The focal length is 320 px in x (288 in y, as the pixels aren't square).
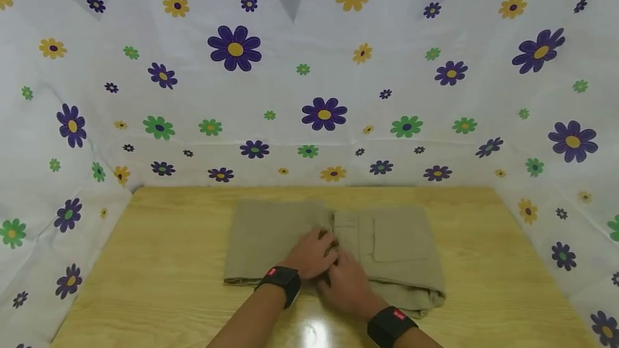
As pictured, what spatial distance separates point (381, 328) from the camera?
1.651ft

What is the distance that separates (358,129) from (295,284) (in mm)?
404

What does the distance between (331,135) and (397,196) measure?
284 millimetres

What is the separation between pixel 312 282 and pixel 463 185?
529 mm

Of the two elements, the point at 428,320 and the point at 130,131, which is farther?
the point at 130,131

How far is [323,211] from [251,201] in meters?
0.190

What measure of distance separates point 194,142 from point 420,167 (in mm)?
589

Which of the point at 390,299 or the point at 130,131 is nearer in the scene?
the point at 390,299

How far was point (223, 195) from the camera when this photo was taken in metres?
0.875

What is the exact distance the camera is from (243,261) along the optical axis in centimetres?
69.2

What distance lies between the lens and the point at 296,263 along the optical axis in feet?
2.109

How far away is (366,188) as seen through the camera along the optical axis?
904 millimetres

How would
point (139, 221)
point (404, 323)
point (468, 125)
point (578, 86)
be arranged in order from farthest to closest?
point (139, 221) > point (468, 125) > point (578, 86) > point (404, 323)

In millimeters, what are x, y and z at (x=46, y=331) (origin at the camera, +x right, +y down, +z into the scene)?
(-476, 316, 586)

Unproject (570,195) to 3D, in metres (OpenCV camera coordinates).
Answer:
(0.521, 0.048, 0.645)

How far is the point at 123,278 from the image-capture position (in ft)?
2.250

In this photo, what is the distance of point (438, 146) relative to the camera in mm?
808

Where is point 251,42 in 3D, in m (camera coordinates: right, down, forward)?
(-0.107, -0.270, 0.581)

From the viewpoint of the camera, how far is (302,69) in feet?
2.030

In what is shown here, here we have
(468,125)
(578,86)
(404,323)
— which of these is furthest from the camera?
(468,125)

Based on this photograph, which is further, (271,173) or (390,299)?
(271,173)

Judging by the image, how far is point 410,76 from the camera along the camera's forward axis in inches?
25.69

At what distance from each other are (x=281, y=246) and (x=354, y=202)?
0.793 feet
